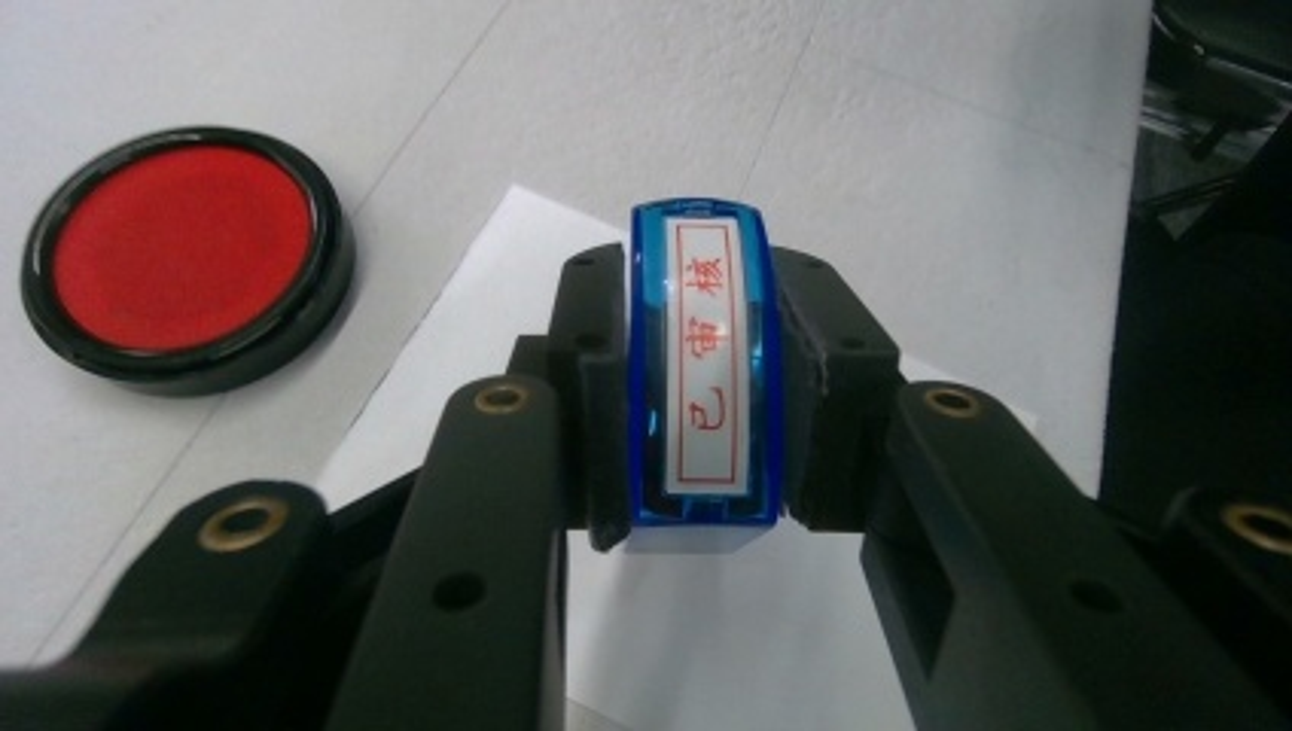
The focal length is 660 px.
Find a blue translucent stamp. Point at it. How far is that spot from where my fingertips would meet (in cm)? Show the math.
Where the fingertips would meet: at (675, 337), depth ~ 10.8 cm
Blue translucent stamp: at (705, 324), depth ~ 9.7 cm
Forward = object depth - fingertip depth = 9.7 - 10.8 = -1.1 cm
Right of the fingertips ~ 0.4 cm
Down from the fingertips ~ -0.1 cm
Straight-line distance = sqrt(forward**2 + right**2 + down**2) = sqrt((-1.1)**2 + 0.4**2 + (-0.1)**2) = 1.2 cm
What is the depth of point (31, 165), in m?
0.172
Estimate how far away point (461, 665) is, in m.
0.047
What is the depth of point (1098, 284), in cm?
18.4
